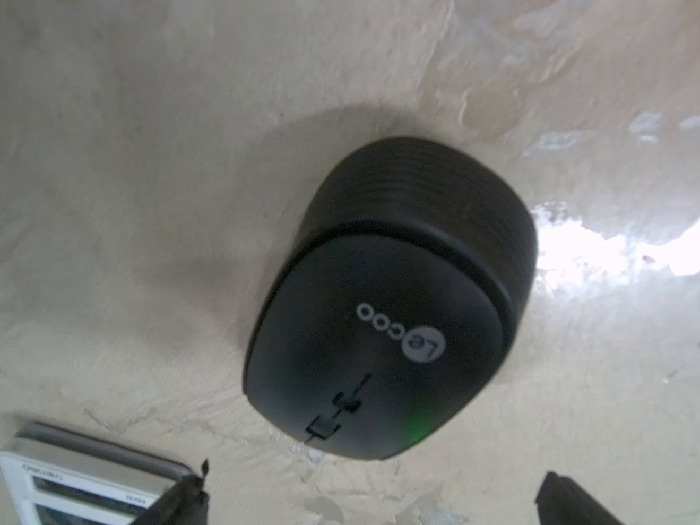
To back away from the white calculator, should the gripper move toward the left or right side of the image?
right
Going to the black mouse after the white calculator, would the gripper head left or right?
right
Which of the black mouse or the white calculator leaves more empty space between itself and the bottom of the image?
the black mouse
